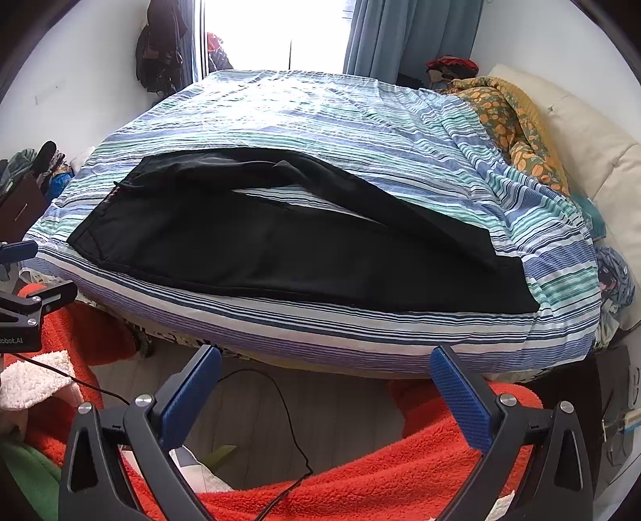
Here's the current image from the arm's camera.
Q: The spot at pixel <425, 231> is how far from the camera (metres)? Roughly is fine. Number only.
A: 0.39
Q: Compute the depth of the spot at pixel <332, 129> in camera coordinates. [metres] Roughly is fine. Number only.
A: 0.69
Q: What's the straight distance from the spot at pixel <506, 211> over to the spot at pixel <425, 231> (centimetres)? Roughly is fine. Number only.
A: 38
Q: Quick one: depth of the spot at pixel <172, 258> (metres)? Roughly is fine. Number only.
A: 0.33
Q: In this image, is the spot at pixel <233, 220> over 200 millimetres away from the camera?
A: yep
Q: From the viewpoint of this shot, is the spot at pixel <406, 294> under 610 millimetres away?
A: yep
